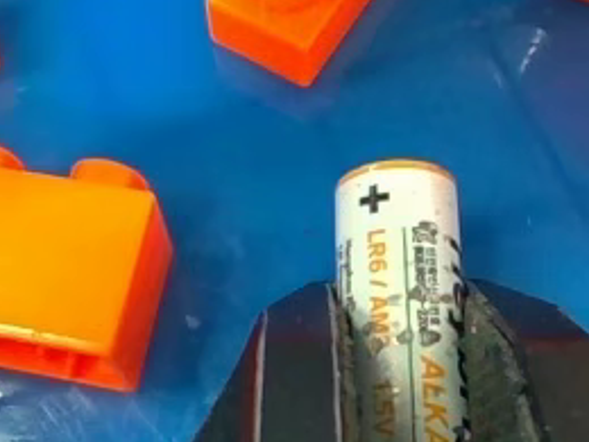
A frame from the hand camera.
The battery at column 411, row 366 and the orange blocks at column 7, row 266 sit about 4.8 cm from each other.
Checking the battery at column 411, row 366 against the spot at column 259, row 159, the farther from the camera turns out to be the spot at column 259, row 159.
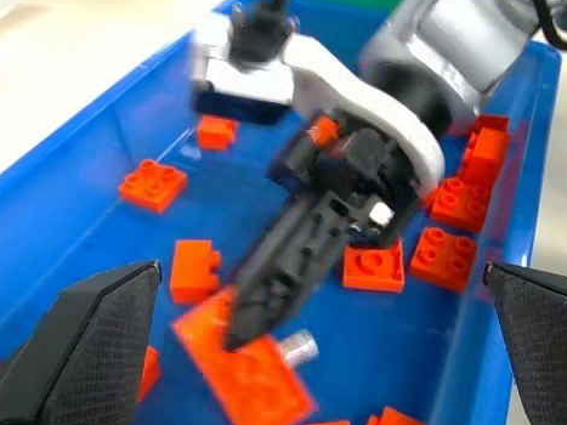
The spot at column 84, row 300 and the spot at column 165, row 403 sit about 15.0 cm from each other.
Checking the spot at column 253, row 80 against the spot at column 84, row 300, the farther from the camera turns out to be the spot at column 253, row 80.
